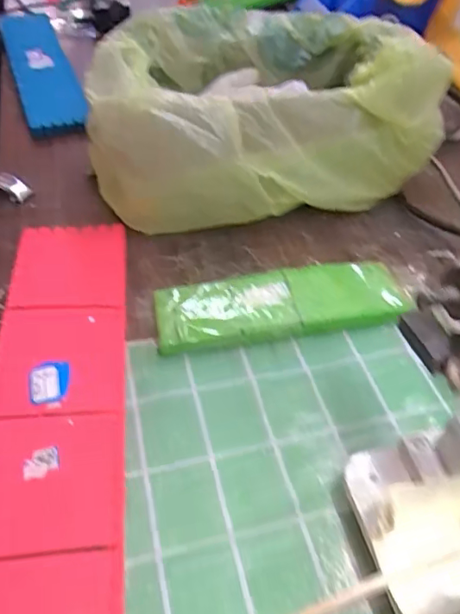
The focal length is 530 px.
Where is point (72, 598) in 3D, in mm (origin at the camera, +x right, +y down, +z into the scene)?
(-71, 132, 244)

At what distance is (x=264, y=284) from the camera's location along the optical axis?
1.269ft

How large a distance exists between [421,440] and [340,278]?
0.142m

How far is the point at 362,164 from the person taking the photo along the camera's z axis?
41.6cm

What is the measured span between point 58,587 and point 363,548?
0.149 meters

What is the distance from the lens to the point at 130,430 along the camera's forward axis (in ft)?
1.036

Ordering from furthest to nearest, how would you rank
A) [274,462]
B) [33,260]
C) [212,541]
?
[33,260] → [274,462] → [212,541]

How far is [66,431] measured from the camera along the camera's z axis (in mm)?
304

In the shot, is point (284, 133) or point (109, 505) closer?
point (109, 505)

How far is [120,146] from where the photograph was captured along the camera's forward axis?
1.348 ft

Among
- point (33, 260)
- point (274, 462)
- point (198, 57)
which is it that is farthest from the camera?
point (198, 57)

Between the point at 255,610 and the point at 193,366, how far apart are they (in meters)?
0.145

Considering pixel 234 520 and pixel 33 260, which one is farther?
pixel 33 260

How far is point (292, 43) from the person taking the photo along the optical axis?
0.465m

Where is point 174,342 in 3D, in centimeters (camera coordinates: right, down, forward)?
(-3.6, 2.4, 35.1)

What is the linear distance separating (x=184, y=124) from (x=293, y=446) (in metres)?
0.231

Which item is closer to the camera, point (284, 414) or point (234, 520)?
point (234, 520)

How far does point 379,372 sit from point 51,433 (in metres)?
0.207

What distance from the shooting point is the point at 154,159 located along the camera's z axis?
0.409 m

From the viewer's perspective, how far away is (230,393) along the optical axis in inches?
13.22

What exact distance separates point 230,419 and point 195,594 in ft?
0.317

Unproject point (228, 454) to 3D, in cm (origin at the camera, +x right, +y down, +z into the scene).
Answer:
(-0.1, 8.5, 31.0)

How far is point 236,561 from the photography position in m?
0.269
